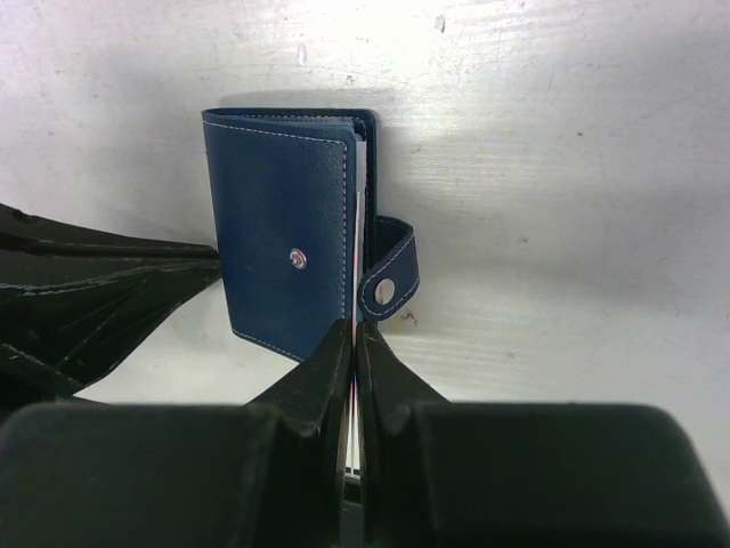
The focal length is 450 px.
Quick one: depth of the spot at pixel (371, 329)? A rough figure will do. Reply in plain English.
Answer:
In this image, the depth of the spot at pixel (371, 329) is roughly 13 centimeters.
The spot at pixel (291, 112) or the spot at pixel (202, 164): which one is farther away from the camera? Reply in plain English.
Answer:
Of the two, the spot at pixel (291, 112) and the spot at pixel (202, 164), the farther is the spot at pixel (202, 164).
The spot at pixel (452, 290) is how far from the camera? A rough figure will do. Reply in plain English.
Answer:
From the lens, the spot at pixel (452, 290) is about 19 centimeters away.
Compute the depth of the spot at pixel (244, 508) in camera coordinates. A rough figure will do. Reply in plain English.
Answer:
Along the camera's viewing axis, the spot at pixel (244, 508) is 3 centimeters out.
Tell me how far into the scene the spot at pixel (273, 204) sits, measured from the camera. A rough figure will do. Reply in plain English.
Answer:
From the viewpoint of this photo, the spot at pixel (273, 204) is 17 centimeters away.
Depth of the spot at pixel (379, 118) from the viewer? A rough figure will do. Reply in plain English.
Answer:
The spot at pixel (379, 118) has a depth from the camera of 17 centimeters.
